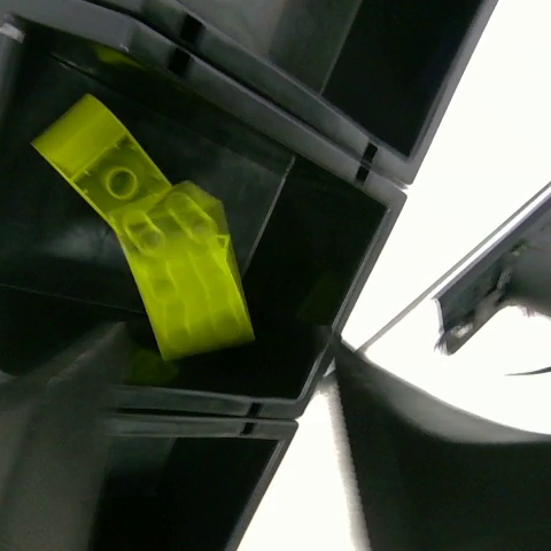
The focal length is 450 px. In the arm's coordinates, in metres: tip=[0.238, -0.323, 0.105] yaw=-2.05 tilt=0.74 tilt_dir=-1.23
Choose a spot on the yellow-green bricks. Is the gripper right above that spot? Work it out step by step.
Yellow-green bricks: pixel (161, 246)
Where the gripper would land: (171, 291)
Gap right in the image ~ -0.002 m
Gap up in the image ~ 0.018 m
Image right, in the arm's axes = (cos(yaw), sin(yaw)) = (cos(-2.05), sin(-2.05)) = (-0.461, -0.887)
Image up, in the arm's axes = (-sin(yaw), cos(yaw)) = (0.887, -0.461)
Move = gap right * image right + gap up * image up = -0.002 * (-0.461, -0.887) + 0.018 * (0.887, -0.461) = (0.017, -0.007) m
New position = tip + move = (0.238, -0.323) + (0.017, -0.007) = (0.255, -0.330) m
Length of the move = sqrt(0.017**2 + (-0.007)**2) = 0.018 m
Lined up (within 0.02 m)? 0.018 < 0.02, so yes
